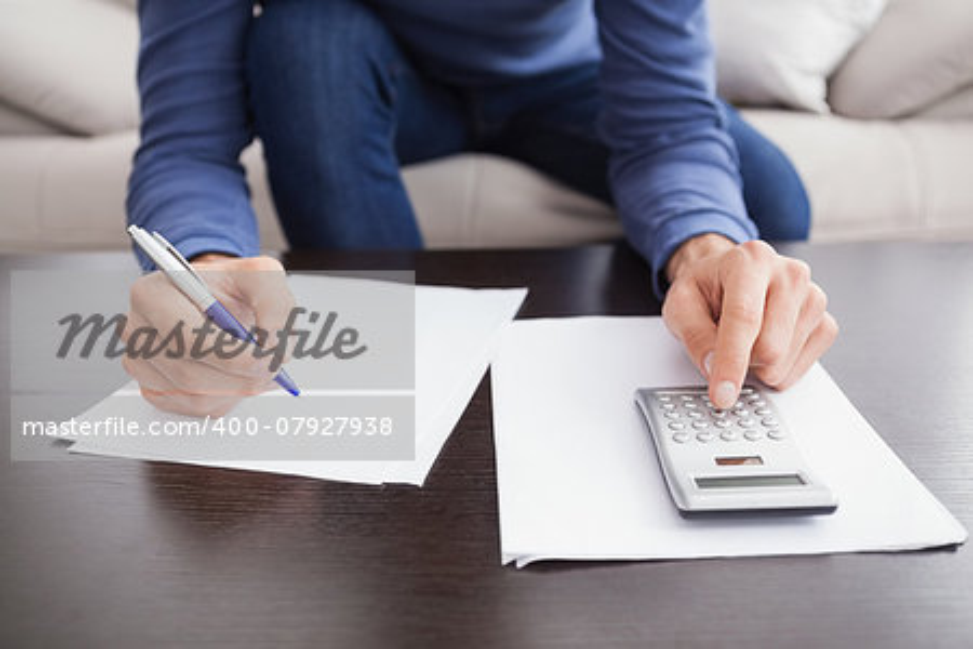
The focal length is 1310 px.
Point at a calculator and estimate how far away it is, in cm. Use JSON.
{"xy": [729, 455], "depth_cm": 62.5}
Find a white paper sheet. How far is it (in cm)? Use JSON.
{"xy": [621, 474], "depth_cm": 63.9}
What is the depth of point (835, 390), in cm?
71.6
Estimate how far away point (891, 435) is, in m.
0.671
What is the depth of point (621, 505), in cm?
61.5
